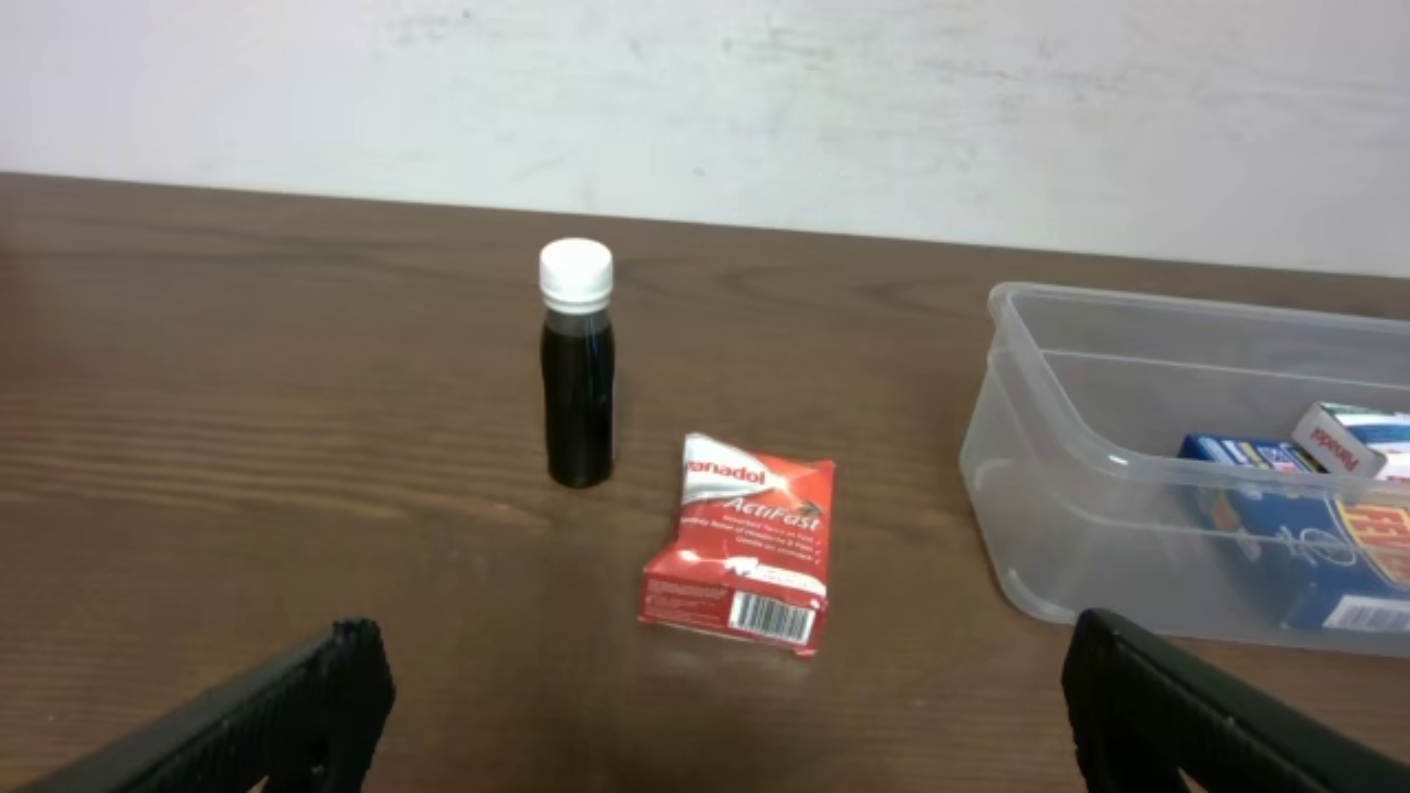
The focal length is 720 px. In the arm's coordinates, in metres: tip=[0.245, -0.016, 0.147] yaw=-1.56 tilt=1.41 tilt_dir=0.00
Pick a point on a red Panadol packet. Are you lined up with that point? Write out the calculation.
Red Panadol packet: at (736, 580)
Going straight down, the gripper lands: below the image
Offset right in the image ≈ 0.023 m
Offset up in the image ≈ 0.120 m
Image right, in the arm's axes = (cos(yaw), sin(yaw)) = (cos(-1.56), sin(-1.56)) = (0.011, -1.000)
Image up, in the arm's axes = (-sin(yaw), cos(yaw)) = (1.000, 0.011)
Move = offset right × image right + offset up × image up = 0.023 × (0.011, -1.000) + 0.120 × (1.000, 0.011) = (0.120, -0.022) m
Goal = tip + move = (0.245, -0.016) + (0.120, -0.022) = (0.365, -0.038) m
Length of the move = √(0.120² + (-0.022)²) = 0.122 m
Lined up (within 0.02 m)? 0.122 ≥ 0.02, so no
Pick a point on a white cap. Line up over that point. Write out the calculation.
White cap: at (576, 261)
Going straight down, the gripper lands: below the image
Offset right in the image ≈ -0.050 m
Offset up in the image ≈ 0.205 m
Image right, in the arm's axes = (cos(yaw), sin(yaw)) = (cos(-1.56), sin(-1.56)) = (0.011, -1.000)
Image up, in the arm's axes = (-sin(yaw), cos(yaw)) = (1.000, 0.011)
Move = offset right × image right + offset up × image up = -0.050 × (0.011, -1.000) + 0.205 × (1.000, 0.011) = (0.204, 0.052) m
Goal = tip + move = (0.245, -0.016) + (0.204, 0.052) = (0.449, 0.036) m
Length of the move = √(0.204² + 0.052²) = 0.211 m
Lined up before moving (within 0.02 m)? 0.211 ≥ 0.02, so no
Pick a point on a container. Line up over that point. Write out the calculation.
Container: at (1124, 371)
Going straight down, the gripper lands: below the image
Offset right in the image ≈ 0.204 m
Offset up in the image ≈ 0.223 m
Image right, in the arm's axes = (cos(yaw), sin(yaw)) = (cos(-1.56), sin(-1.56)) = (0.011, -1.000)
Image up, in the arm's axes = (-sin(yaw), cos(yaw)) = (1.000, 0.011)
Move = offset right × image right + offset up × image up = 0.204 × (0.011, -1.000) + 0.223 × (1.000, 0.011) = (0.225, -0.202) m
Goal = tip + move = (0.245, -0.016) + (0.225, -0.202) = (0.470, -0.218) m
Length of the move = √(0.225² + (-0.202)²) = 0.302 m
Lined up before moving (within 0.02 m)? 0.302 ≥ 0.02, so no
